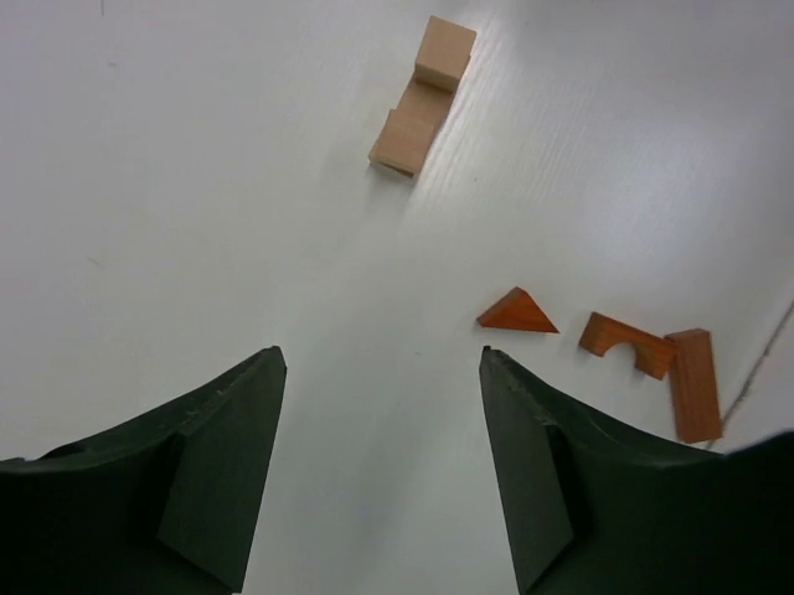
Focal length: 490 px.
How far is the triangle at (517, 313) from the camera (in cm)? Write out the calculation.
Physical span ≈ 3.1 cm
Edges: (516, 330), (520, 288)
Span in the image = √((520 − 516)² + (330 − 288)²) = 42 px
Distance from the camera = focal length × physical span / span in the image = 490 × 3.1 / 42 = 36.2 cm
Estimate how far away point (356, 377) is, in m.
0.396
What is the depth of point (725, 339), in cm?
38.6
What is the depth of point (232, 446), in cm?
10.7
